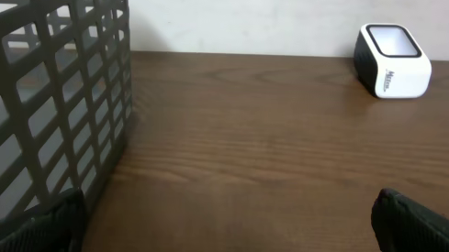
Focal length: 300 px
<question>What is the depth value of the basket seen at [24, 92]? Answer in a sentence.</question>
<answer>I'd say 0.154 metres.</answer>
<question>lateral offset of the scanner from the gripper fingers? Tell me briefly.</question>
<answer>Probably 0.252 metres to the right.</answer>
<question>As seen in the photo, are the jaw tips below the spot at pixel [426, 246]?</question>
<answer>No.</answer>
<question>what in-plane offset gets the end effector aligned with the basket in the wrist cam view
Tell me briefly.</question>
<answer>Roughly 0.105 metres to the left and 0.008 metres up.</answer>
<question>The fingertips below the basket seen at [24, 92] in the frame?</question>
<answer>Yes.</answer>
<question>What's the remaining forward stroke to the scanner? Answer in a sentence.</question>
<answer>The scanner is 0.362 metres ahead.</answer>
